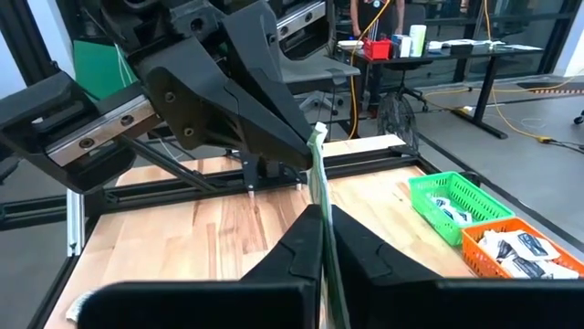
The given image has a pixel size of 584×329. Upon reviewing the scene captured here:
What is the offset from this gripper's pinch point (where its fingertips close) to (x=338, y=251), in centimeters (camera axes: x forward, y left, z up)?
(-3.0, -0.1, -0.5)

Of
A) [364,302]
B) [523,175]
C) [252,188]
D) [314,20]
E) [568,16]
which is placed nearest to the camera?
[364,302]

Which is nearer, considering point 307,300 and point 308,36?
point 307,300

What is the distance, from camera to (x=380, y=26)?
2401mm

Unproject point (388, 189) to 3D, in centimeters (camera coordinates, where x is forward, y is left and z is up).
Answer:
(65.8, -20.1, -5.5)

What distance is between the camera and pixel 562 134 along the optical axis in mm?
2777

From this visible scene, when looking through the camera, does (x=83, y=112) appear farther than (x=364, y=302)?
Yes

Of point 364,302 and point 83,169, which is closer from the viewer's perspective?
point 364,302

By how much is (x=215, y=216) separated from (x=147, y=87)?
19.36 inches

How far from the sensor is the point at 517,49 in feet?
8.035

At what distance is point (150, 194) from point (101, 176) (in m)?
0.529

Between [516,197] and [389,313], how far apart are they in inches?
96.51

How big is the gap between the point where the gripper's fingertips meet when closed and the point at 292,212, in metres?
0.492

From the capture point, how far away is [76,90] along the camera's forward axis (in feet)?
0.409

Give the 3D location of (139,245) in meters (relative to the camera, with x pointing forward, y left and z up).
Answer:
(0.521, 0.281, -0.143)

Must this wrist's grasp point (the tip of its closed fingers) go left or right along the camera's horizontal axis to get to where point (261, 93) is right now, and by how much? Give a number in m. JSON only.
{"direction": "left", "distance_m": 0.027}

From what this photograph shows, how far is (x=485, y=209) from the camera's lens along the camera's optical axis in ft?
1.749

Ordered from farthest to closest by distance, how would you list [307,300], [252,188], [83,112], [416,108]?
[416,108] > [252,188] > [83,112] > [307,300]

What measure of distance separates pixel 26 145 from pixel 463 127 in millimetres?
3461

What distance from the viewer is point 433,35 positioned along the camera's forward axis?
12.338ft

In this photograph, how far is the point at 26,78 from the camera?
46.3cm

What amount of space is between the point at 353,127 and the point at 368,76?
64.0 cm

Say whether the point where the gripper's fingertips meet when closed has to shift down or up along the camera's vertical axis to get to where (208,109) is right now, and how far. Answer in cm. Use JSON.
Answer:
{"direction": "up", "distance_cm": 4.6}

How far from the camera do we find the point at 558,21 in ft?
13.524

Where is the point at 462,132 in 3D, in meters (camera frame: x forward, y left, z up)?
(2.926, -1.636, 0.315)

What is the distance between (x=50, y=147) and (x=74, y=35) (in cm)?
374.4

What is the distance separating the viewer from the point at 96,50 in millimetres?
2832
